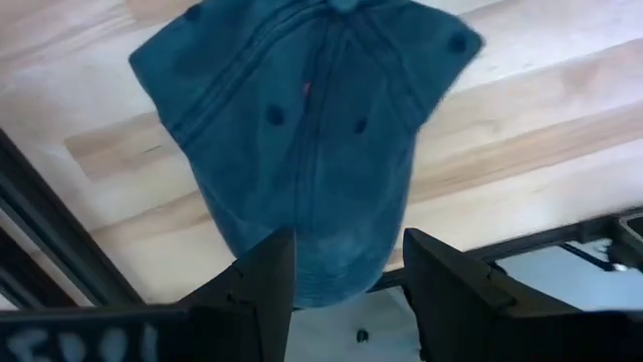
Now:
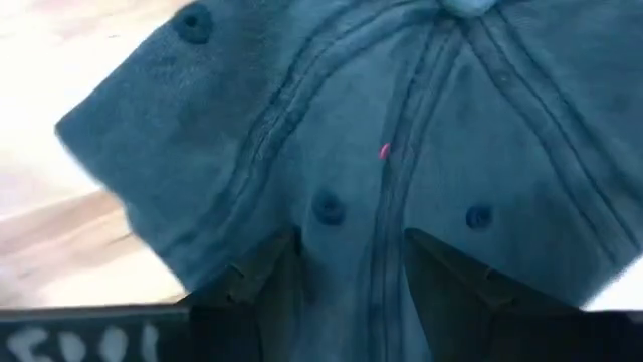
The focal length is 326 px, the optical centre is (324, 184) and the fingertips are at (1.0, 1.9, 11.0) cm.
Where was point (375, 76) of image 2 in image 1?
[300, 43]
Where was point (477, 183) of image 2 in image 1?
[359, 107]
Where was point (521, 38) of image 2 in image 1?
[376, 24]
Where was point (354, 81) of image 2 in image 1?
[288, 46]
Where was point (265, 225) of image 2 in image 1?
[229, 129]
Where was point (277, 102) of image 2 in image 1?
[241, 57]
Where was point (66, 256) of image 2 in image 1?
[117, 160]
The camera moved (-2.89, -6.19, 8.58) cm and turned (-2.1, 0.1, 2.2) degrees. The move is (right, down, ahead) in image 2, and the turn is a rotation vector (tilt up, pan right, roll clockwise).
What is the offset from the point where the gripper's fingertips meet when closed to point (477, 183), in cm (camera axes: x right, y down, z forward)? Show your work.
Match in image 1: (359, 107)
Lens distortion: small
Without the rotation = (359, 107) rotated by (2.1, -0.1, -2.2) degrees = (356, 93)
Shift in x = 356 − 477 = -121 px
Pixels from centre = 356 − 324 = 32 px
Depth = (focal length × move right − pixels from centre × move ahead) / shift = (326 × (-2.89) − 32 × 8.58) / (-121) = (-942.14 − 274.56) / (-121) = -1216.7 / (-121) = 10.1 cm
Right of the camera = (x − centre x) × depth / focal length = (477 − 324) × 10.1 / 326 = 4.7 cm
Down from the camera = (y − centre y) × depth / focal length = (183 − 184) × 10.1 / 326 = 0.0 cm
Offset = (right, down, depth) − fingertips = (4.7, 0.0, 10.1) − (1.0, 1.9, 11.0) = (3.7, -1.9, -0.9) cm
Between the fingers? no
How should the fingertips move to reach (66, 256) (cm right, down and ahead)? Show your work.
Match in image 1: (117, 160)
Lens distortion: small
Without the rotation = (117, 160) rotated by (2.1, -0.1, -2.2) degrees = (115, 156)
Shift in y = 156 − 256 = -100 px
Pixels from centre = 156 − 184 = -28 px
Depth = (focal length × move down − pixels from centre × move ahead) / shift = (326 × (-6.19) − (-28) × 8.58) / (-100) = (-2017.94 − (-240.24)) / (-100) = -1777.7 / (-100) = 17.8 cm
Right of the camera ≈ -14.3 cm
Down from the camera ≈ 4.0 cm
Offset = (right, down, depth) − fingertips = (-14.3, 4.0, 17.8) − (1.0, 1.9, 11.0) = (-15.3, 2.1, 6.8) cm
Between the fingers? no
